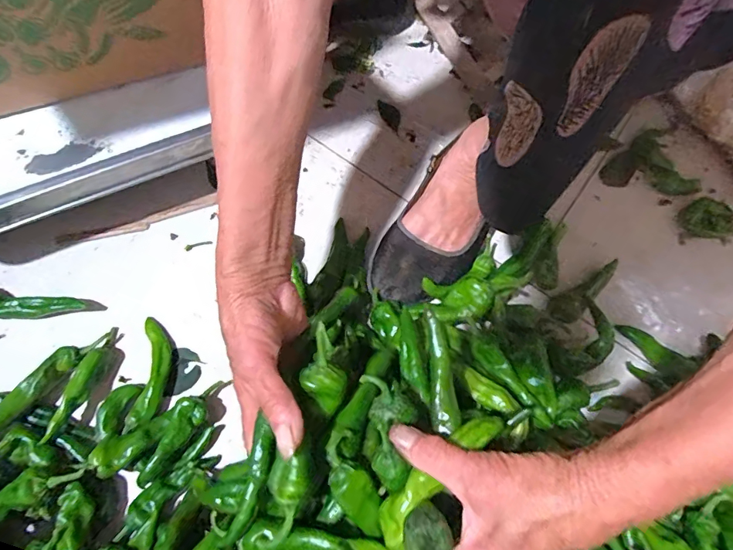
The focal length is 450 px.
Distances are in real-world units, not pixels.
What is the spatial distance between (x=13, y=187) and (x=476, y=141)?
0.437 metres

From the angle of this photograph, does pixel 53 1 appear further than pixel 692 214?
No

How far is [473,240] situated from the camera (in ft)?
1.562

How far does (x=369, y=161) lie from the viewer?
21.39 inches

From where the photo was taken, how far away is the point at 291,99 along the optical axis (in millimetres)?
292

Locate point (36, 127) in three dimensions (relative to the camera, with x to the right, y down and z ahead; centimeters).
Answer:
(-31.7, -14.2, 40.2)

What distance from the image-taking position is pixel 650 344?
0.489 metres

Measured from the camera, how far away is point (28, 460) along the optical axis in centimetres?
36.0

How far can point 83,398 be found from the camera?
38.4cm

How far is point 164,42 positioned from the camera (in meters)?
0.409

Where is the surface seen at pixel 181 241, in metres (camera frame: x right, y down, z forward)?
(-0.203, -0.037, 0.474)

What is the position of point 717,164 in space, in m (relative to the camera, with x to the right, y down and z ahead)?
(0.417, -0.133, 0.585)

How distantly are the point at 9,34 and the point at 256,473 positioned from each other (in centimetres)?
40.0

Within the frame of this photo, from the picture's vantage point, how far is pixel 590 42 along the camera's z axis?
0.236 metres

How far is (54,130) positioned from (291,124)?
0.271 m

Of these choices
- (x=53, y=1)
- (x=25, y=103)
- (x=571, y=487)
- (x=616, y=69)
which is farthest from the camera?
(x=25, y=103)

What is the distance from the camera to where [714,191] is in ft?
1.904

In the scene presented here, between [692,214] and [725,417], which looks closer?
[725,417]

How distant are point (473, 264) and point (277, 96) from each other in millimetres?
283

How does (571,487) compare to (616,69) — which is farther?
(571,487)

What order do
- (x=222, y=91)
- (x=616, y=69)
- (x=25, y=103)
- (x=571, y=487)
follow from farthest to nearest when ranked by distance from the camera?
(x=25, y=103)
(x=222, y=91)
(x=571, y=487)
(x=616, y=69)

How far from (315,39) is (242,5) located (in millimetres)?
50

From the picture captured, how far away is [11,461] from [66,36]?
0.368 metres
